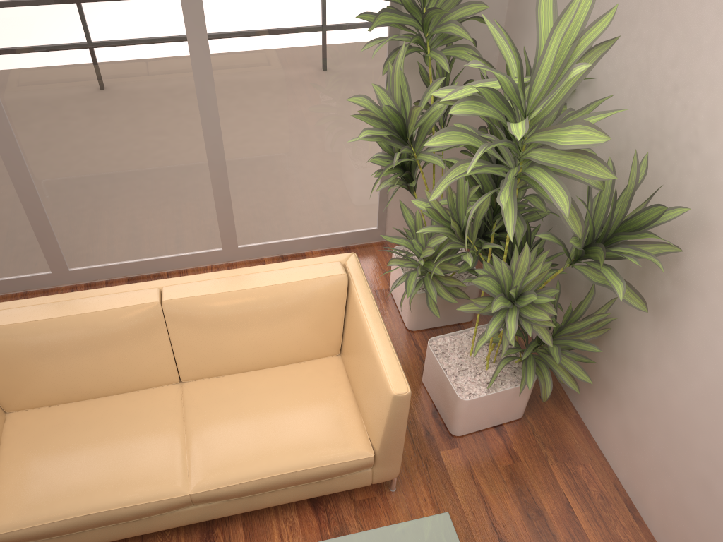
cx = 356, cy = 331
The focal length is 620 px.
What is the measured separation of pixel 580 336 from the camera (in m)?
2.83

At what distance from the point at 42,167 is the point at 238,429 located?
72.4 inches

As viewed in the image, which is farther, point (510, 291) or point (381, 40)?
point (381, 40)

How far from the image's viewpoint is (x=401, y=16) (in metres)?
2.68

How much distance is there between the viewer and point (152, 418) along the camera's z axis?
270 centimetres

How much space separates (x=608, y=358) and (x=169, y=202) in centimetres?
253

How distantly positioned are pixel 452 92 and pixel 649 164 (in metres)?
1.02

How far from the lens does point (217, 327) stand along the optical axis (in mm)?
2693

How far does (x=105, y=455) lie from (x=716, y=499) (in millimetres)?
2414

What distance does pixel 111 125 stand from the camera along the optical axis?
127 inches

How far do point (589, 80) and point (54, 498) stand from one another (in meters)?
2.82

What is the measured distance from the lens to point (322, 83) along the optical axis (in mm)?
3342

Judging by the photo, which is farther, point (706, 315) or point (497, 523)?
point (497, 523)

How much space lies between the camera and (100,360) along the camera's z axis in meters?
2.64

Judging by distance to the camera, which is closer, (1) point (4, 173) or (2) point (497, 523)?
(2) point (497, 523)

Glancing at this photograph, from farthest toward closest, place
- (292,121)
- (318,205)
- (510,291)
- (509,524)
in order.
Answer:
(318,205) → (292,121) → (509,524) → (510,291)

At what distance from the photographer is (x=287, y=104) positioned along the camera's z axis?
3376 millimetres

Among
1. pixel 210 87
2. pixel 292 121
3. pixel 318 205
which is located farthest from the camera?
pixel 318 205

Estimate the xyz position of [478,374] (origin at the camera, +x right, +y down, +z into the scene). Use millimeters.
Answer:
(602, 213, 3091)

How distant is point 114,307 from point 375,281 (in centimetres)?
180

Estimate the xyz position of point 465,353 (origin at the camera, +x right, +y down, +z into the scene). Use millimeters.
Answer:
(554, 111, 3177)

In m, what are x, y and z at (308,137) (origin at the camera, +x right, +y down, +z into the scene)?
(-0.27, -1.11, 3.55)

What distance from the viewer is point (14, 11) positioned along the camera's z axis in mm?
2755
